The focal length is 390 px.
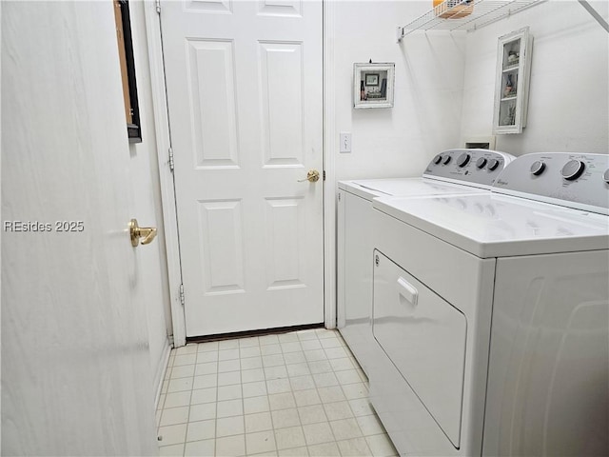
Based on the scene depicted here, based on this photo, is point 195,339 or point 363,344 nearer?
point 363,344

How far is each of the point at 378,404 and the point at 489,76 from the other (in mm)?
1735

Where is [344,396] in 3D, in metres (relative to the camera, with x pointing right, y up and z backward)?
(0.19, -0.78, -1.81)

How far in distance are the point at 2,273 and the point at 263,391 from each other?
160 cm

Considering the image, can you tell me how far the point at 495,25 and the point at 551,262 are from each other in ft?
5.41

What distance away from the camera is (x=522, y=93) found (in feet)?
5.88

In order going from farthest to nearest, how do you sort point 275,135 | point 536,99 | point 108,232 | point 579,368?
point 275,135, point 536,99, point 579,368, point 108,232

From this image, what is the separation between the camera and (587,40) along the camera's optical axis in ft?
4.95

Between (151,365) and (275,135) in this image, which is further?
(275,135)

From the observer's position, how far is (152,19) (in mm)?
1921

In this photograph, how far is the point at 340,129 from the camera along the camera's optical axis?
222 centimetres

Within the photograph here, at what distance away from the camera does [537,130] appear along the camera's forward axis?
1772 millimetres

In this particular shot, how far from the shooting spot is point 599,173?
116 cm

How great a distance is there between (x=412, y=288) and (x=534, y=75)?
4.18ft

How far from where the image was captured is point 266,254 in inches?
90.3

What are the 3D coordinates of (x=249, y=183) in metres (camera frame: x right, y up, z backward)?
(-0.31, 0.25, -2.19)

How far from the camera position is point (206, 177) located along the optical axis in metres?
2.14

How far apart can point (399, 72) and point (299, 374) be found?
173 cm

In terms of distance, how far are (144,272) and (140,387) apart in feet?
2.68

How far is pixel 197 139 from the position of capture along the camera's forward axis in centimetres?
210

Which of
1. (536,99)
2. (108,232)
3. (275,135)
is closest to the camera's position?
(108,232)

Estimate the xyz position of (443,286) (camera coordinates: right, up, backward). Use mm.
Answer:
(361, -149, -1011)

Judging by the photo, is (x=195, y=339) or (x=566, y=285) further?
(x=195, y=339)
